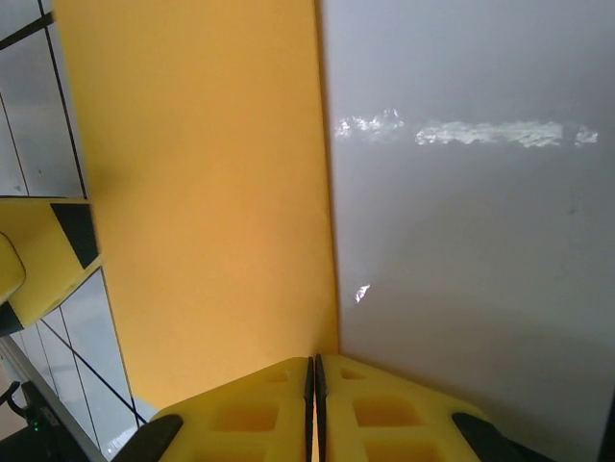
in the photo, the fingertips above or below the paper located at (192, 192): below
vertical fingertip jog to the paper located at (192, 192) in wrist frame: 3 cm up
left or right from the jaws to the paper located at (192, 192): left
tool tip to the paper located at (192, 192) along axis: 3 cm
